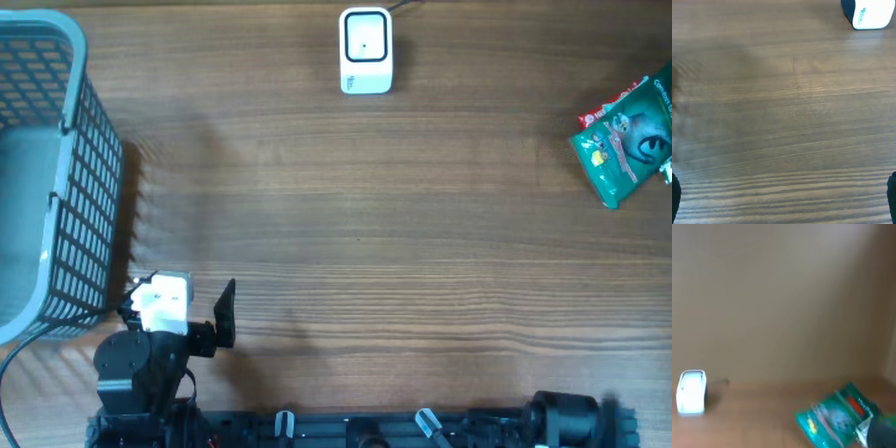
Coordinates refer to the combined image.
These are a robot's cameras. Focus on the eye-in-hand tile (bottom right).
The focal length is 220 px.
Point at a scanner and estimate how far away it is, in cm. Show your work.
Pixel: (691, 392)
Edges: (676, 392), (706, 392)
Size in pixels = 706 - 676 = 30 px
True size ≈ 10.0 cm
Depth = focal length × true size / size in pixels = 220 × 10.0 / 30 = 73.3 cm
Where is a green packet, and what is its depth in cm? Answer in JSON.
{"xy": [832, 422], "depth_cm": 61.6}
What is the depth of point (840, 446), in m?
0.568
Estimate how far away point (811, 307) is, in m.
0.813
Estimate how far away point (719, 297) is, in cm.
78.5
